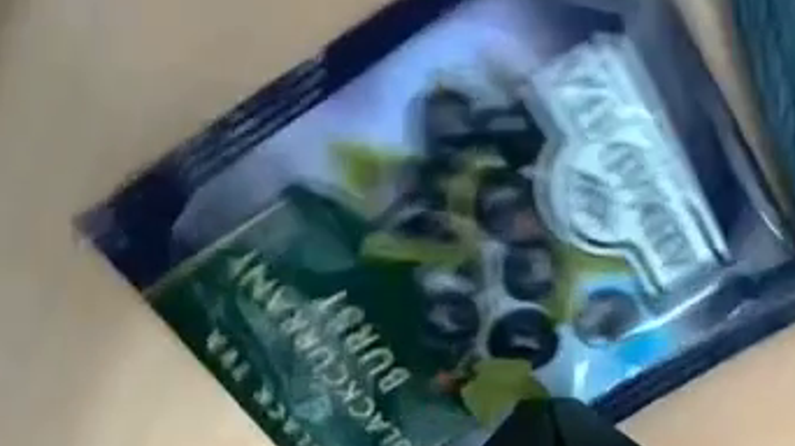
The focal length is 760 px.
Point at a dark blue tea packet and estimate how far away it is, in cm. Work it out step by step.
Position in the image: (463, 233)
Edges: (228, 387), (714, 86)
Apparent size = sqrt((714 - 228)^2 + (387 - 86)^2) = 572 px
Actual size: about 7.4 cm
Distance from the camera = focal length * actual size / apparent size = 760 * 7.4 / 572 = 9.8 cm
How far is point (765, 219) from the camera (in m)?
0.101
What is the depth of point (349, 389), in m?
0.101
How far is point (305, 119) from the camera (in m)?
0.090
